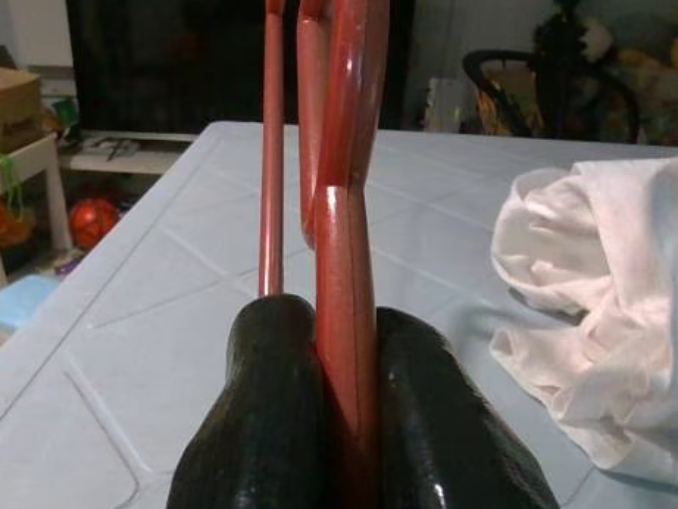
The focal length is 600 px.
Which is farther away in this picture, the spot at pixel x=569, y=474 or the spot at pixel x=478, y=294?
Comparing the spot at pixel x=478, y=294 and the spot at pixel x=569, y=474, the more distant object is the spot at pixel x=478, y=294.
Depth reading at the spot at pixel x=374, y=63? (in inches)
The camera's distance to the spot at pixel x=374, y=63 comes out to 3.5 inches.
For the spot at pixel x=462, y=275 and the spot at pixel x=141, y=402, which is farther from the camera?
Out of the spot at pixel x=462, y=275 and the spot at pixel x=141, y=402, the one further from the camera is the spot at pixel x=462, y=275.
